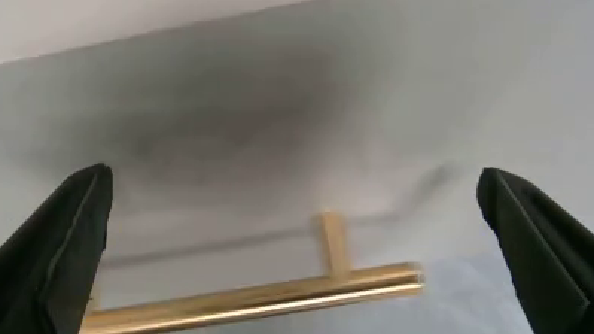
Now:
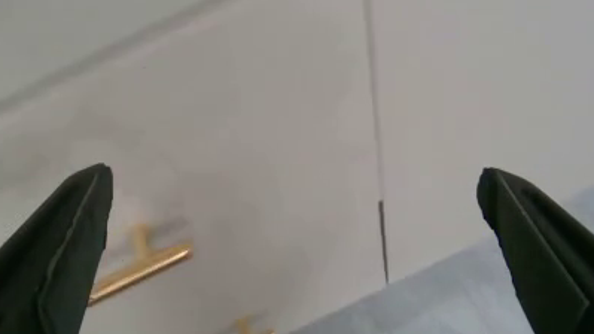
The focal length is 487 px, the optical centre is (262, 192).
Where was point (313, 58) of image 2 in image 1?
out of view
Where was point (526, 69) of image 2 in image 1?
out of view
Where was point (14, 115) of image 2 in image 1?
out of view
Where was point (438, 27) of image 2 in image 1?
out of view
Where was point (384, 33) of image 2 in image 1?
out of view
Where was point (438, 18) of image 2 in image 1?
out of view
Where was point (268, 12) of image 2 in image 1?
out of view
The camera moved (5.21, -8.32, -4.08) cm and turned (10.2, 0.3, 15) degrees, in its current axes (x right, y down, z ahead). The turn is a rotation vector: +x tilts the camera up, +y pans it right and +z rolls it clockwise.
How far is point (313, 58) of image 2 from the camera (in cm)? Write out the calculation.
Match in image 1: out of view, so can't triangulate
Estimated depth ≈ 27.0 cm
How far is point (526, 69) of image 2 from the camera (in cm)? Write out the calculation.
Match in image 1: out of view, so can't triangulate
Estimated depth ≈ 36.1 cm
